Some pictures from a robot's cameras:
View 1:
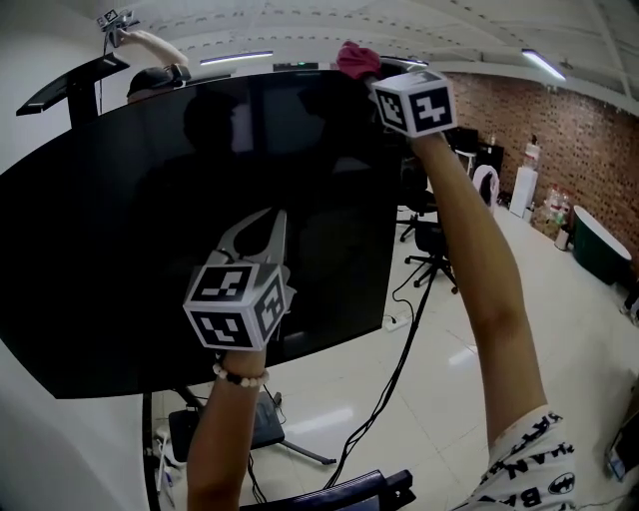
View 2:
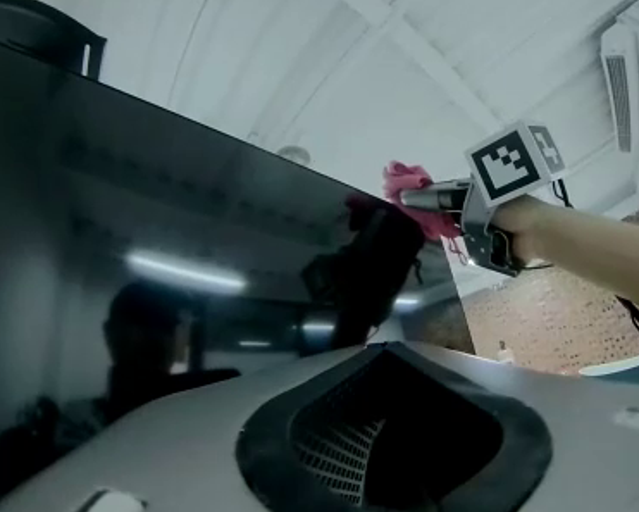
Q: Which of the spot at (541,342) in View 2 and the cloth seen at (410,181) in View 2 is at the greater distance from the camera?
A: the spot at (541,342) in View 2
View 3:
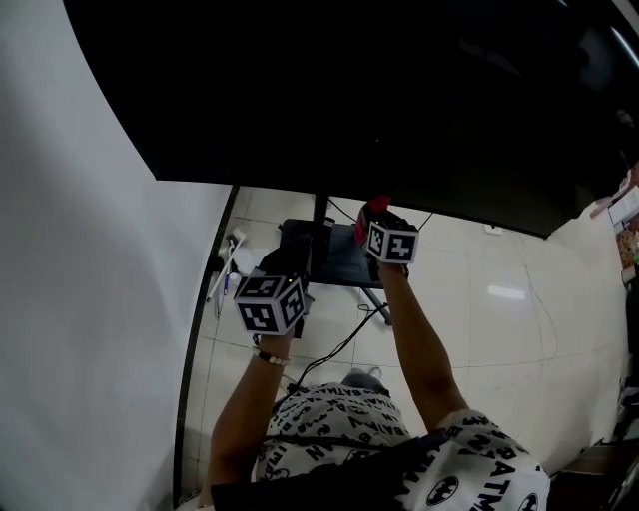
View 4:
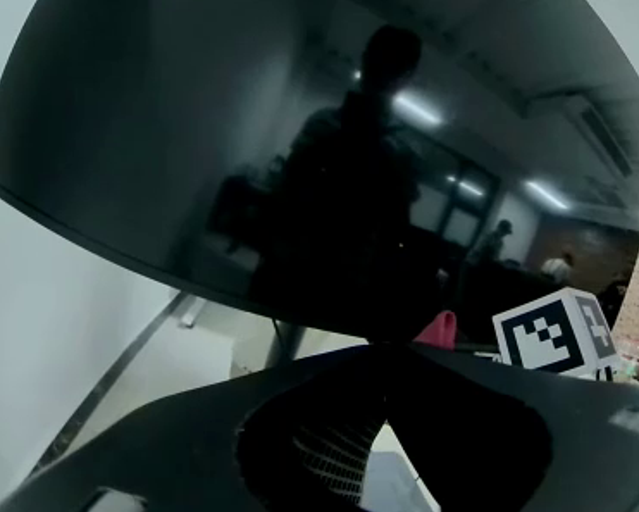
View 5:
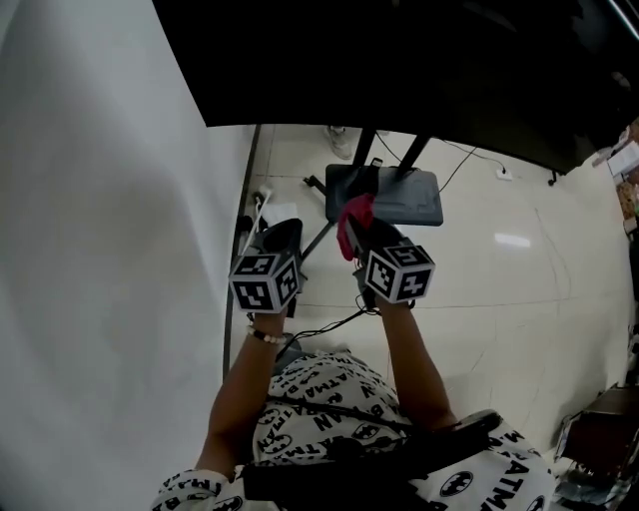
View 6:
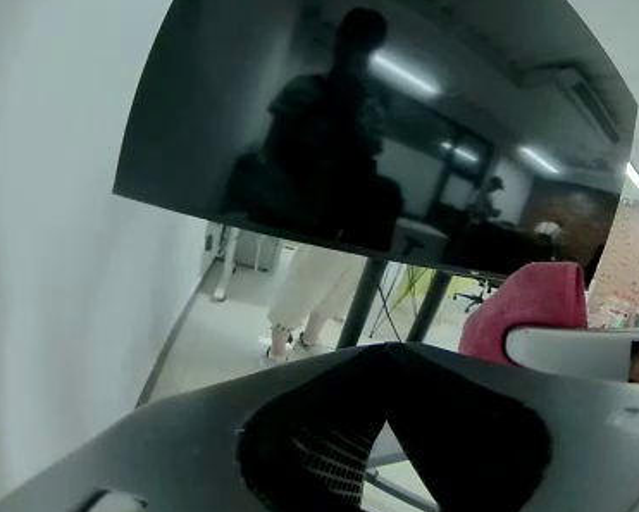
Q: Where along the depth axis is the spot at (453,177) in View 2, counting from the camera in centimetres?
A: 196cm
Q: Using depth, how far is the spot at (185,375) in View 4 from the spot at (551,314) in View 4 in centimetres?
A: 157cm
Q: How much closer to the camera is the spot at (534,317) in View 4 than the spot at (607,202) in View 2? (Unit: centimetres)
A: 215cm
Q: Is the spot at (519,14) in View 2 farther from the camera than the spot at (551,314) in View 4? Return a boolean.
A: true
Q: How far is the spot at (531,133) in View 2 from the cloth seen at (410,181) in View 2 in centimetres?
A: 16cm
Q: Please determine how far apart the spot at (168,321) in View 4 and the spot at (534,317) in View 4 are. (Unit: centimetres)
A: 190cm
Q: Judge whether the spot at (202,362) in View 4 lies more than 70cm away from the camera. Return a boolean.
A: true
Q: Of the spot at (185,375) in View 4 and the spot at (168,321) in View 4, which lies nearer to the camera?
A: the spot at (185,375) in View 4
